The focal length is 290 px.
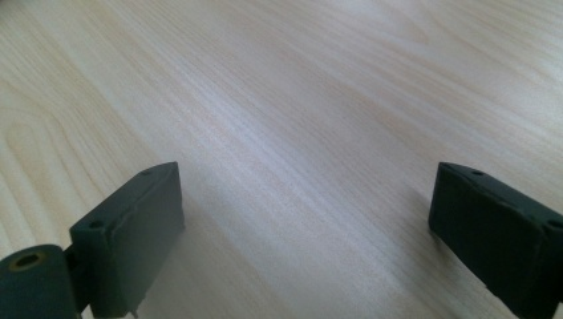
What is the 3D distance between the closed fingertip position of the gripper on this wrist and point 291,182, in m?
0.007

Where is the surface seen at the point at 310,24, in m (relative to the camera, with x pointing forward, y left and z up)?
(0.149, -0.015, 0.070)

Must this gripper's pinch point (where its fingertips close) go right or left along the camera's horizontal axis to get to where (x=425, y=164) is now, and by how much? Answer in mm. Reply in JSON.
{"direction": "right", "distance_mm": 47}

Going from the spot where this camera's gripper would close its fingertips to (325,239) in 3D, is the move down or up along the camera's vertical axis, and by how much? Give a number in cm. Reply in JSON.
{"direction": "down", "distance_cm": 2.1}

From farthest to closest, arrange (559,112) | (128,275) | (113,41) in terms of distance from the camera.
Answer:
1. (113,41)
2. (559,112)
3. (128,275)

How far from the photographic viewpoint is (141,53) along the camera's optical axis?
0.458 ft

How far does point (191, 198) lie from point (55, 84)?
0.090 metres

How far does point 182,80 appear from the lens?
13.2 cm

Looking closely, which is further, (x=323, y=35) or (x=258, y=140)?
(x=323, y=35)

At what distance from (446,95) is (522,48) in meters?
0.054

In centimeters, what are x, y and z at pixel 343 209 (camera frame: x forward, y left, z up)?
(10.3, -2.2, -1.8)

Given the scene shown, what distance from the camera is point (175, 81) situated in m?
0.131

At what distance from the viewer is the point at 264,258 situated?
0.312ft

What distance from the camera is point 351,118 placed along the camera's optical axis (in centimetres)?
12.1

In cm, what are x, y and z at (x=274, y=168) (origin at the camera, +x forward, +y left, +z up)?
(11.1, 0.3, -0.3)

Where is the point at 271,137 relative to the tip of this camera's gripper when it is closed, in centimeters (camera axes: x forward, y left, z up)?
(0.5, 1.3, 1.5)

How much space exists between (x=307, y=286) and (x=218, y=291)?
28 millimetres

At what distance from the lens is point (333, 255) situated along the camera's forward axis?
9.5 cm

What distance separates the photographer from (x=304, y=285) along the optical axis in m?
0.091

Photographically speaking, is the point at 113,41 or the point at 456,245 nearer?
the point at 456,245

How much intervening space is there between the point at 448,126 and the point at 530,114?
0.123ft

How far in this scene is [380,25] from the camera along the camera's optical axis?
5.85 inches

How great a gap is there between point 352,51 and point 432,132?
0.054 m

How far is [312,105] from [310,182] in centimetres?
3.6

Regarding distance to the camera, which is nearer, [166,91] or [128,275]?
[128,275]

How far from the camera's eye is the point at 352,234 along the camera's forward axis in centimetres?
9.9

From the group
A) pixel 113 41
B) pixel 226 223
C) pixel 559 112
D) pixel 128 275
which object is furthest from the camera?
pixel 113 41
